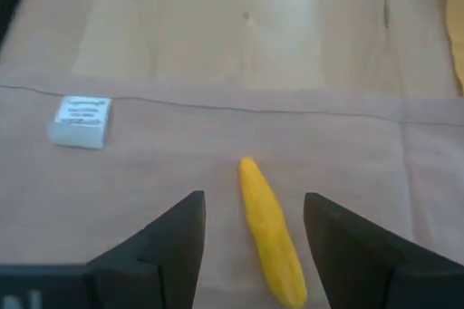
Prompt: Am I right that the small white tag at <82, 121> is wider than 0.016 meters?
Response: Yes

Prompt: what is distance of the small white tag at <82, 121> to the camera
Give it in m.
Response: About 0.148 meters

